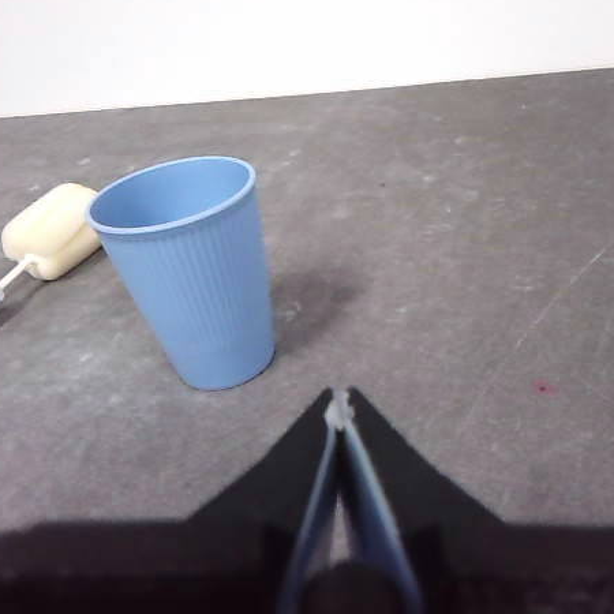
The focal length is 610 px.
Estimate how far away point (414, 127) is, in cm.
61.7
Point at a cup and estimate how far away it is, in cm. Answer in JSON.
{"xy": [176, 224], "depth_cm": 25.4}
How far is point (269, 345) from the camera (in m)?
0.34
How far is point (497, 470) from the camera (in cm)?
25.8
